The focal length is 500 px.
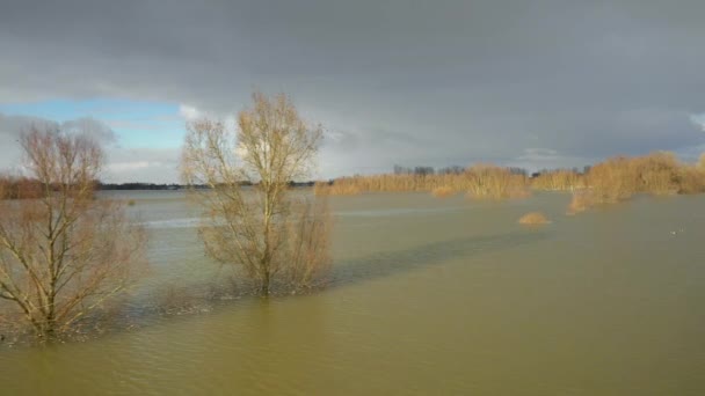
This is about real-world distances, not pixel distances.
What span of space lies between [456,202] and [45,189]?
62397 millimetres

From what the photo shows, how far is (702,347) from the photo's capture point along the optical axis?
9.84 m

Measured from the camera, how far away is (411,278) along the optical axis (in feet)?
56.9

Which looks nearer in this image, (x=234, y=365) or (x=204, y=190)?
(x=234, y=365)

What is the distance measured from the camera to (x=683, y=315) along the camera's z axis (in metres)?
12.0

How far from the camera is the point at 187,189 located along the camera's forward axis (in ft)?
48.5

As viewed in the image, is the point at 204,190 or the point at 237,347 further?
the point at 204,190

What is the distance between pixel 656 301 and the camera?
43.9 ft

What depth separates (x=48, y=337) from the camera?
11.0 meters

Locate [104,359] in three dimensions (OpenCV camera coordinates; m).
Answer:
(-4.97, 3.25, 9.95)

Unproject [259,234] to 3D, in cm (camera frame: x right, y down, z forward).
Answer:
(-285, 112, 1515)

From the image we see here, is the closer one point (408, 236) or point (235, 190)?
point (235, 190)

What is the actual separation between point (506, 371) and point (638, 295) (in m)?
7.44

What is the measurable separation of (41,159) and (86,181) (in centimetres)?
101

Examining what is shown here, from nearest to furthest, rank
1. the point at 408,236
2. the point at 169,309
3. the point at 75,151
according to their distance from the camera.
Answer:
the point at 75,151 → the point at 169,309 → the point at 408,236

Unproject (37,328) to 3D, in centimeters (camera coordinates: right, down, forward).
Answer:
(-706, 293, 1112)

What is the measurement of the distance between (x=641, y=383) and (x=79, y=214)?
38.9 ft

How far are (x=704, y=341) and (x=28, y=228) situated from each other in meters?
14.6

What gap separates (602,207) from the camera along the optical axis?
49688 millimetres

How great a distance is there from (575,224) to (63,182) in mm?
32673

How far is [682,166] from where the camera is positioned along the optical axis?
76.8 meters

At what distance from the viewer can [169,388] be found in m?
8.61

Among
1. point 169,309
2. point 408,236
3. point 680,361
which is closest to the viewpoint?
point 680,361
